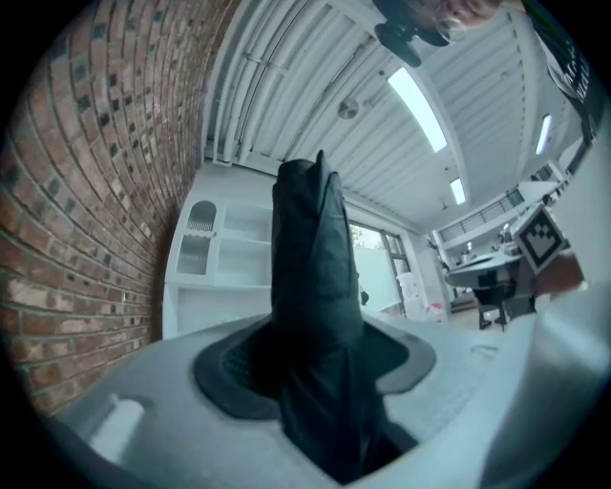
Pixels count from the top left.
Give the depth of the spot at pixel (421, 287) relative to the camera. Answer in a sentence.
The camera is separated from the spot at pixel (421, 287) by 2.93 m.
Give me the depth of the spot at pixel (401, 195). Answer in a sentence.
The spot at pixel (401, 195) sits 2.56 m from the camera.
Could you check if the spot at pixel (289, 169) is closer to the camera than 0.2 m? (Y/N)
Y
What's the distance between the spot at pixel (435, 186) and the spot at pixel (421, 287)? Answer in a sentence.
Measured in 3D, the distance from the spot at pixel (435, 186) to the spot at pixel (421, 287) is 2.35 m.
